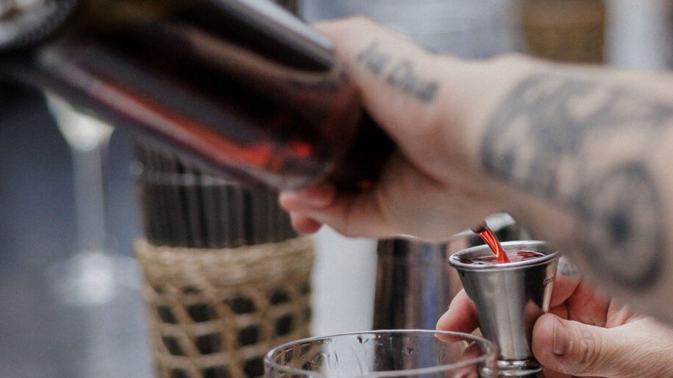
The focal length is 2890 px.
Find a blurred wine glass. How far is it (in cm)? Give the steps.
Pixel: (90, 214)
Endpoints: (77, 108), (94, 306)
Span in pixels = √((94 − 77)² + (306 − 108)²) = 199 px
Actual span ≈ 13.0 cm
Depth = focal length × actual span / span in pixels = 2890 × 13.0 / 199 = 188.8 cm
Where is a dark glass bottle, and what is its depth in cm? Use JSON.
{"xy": [155, 41], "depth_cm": 102.6}
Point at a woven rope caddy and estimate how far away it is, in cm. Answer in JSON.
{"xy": [221, 353], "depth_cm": 138.0}
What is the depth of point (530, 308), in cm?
117.2
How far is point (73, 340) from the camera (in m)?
1.700
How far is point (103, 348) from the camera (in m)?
1.686
